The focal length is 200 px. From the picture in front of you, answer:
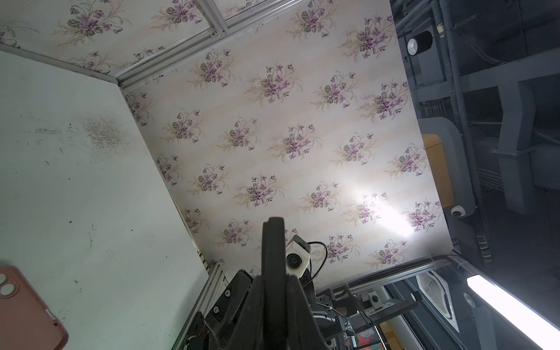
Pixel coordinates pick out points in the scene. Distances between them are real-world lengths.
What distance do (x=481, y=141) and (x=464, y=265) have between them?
199.0 centimetres

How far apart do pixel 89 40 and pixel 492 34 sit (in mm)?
3152

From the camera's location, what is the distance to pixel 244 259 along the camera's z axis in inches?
33.53

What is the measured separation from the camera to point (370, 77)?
705mm

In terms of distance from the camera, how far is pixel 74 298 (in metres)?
0.354

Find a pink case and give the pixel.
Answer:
(23, 311)

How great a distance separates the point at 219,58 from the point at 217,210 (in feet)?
1.758

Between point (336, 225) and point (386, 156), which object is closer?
point (386, 156)

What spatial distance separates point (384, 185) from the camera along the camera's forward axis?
2.550 ft

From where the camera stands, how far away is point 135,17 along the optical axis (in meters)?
0.501

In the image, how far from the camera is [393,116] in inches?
28.75

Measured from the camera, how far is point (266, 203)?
2.638ft

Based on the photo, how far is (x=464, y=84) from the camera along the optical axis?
193.9 centimetres

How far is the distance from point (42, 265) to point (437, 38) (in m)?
3.037

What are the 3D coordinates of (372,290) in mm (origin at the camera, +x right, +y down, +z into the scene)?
(400, 461, 819)

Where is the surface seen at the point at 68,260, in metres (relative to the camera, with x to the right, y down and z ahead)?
(-0.385, 0.153, 0.364)

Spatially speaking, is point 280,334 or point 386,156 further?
point 386,156

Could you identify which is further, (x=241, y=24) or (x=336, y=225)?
(x=336, y=225)
